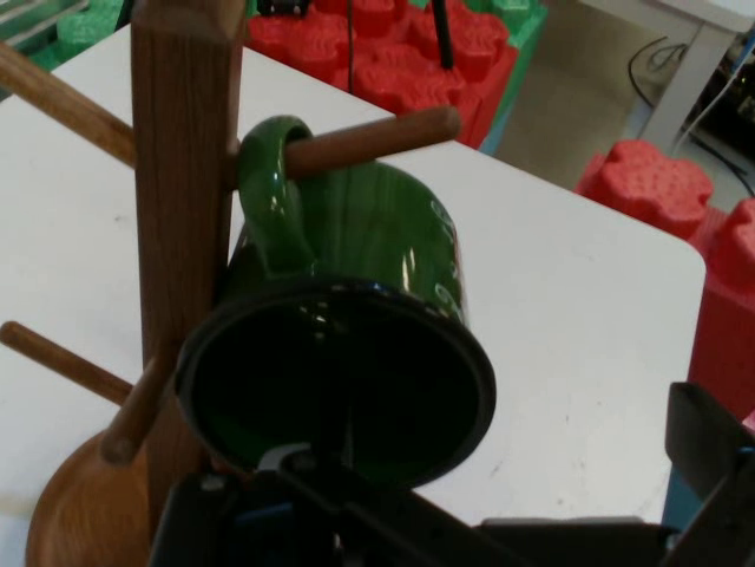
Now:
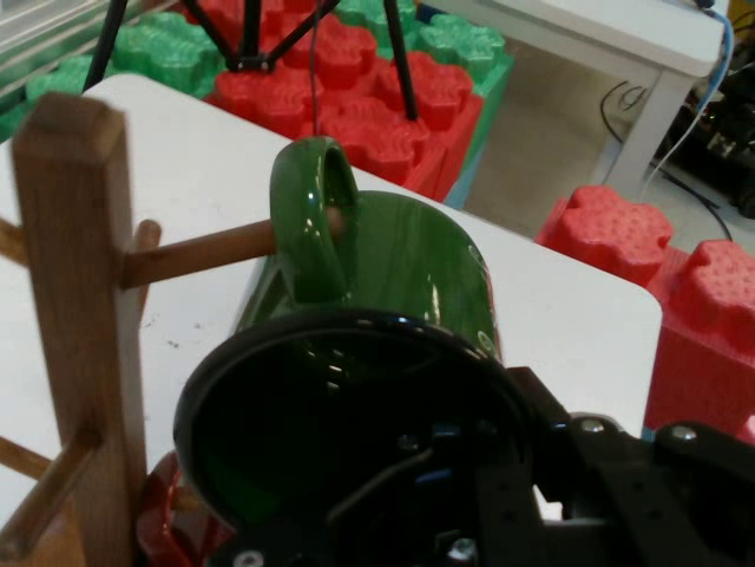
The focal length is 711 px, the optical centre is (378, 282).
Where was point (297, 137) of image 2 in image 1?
[331, 83]
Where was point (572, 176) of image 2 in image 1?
[598, 137]
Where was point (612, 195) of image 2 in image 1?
[653, 150]
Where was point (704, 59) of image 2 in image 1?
[745, 14]
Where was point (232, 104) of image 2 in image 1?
[264, 48]
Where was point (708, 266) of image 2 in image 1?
[749, 224]
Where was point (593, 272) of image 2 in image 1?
[637, 225]
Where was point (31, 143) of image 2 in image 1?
[156, 18]
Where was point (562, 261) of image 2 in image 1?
[604, 213]
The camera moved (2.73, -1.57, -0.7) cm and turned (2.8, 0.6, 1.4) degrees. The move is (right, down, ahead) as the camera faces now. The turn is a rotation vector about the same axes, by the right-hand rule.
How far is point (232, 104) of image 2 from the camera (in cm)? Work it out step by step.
Match in image 1: (264, 48)
Lens distortion: small
With the camera's turn undone = (264, 48) rotated by (-2.8, -0.6, -1.4) degrees = (253, 88)
Parallax in x = 253 − 232 = 21 px
Pixels from centre = 253 − 378 = -125 px
Depth = (focal length × move right − pixels from centre × move ahead) ÷ parallax = (711 × 2.73 − (-125) × (-0.7)) ÷ 21 = (1941.03 − 87.5) ÷ 21 = 1853.53 ÷ 21 = 88.3 cm
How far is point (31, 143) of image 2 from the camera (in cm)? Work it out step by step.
Match in image 1: (156, 18)
Lens distortion: small
With the camera's turn undone = (156, 18) rotated by (-2.8, -0.6, -1.4) degrees = (146, 62)
Parallax in x = 146 − 31 = 115 px
Pixels from centre = 146 − 378 = -232 px
Depth = (focal length × move right − pixels from centre × move ahead) ÷ parallax = (711 × 2.73 − (-232) × (-0.7)) ÷ 115 = (1941.03 − 162.4) ÷ 115 = 1778.63 ÷ 115 = 15.5 cm
